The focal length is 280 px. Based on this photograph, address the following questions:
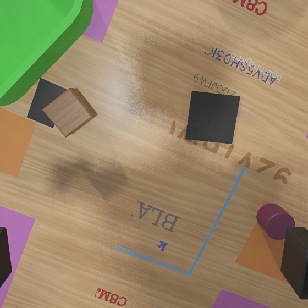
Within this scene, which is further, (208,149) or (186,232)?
(186,232)

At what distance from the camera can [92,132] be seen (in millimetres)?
298

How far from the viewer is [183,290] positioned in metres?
0.34

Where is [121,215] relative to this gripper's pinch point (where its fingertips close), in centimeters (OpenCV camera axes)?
(-3.5, 3.2, 21.1)

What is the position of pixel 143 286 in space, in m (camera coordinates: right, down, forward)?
(-0.012, 0.159, 0.339)

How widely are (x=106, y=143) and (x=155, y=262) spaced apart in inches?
5.95

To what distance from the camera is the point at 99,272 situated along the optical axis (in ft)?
1.09

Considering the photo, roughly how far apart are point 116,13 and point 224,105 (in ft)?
0.46

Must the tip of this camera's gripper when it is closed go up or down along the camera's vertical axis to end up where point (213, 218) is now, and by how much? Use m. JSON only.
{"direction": "down", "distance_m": 0.037}

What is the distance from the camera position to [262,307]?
35.0cm

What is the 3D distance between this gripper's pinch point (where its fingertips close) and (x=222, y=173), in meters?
0.22

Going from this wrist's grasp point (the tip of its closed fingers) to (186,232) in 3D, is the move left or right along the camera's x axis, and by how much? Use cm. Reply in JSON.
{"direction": "right", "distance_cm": 3.9}

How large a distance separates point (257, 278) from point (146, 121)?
0.23 m

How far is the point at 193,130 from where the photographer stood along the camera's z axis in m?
0.30

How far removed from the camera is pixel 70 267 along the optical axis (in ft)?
1.08

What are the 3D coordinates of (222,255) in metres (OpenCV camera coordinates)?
(0.081, 0.120, 0.333)

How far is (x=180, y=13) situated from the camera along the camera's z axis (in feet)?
0.91

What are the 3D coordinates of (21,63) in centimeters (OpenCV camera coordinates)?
(-13.1, -9.0, 27.8)

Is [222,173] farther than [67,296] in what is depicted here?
No

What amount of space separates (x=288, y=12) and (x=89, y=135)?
9.24 inches

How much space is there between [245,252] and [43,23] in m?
0.33

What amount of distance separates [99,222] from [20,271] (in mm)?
111

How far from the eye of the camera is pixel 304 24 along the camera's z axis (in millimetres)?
281

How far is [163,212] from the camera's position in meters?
0.32
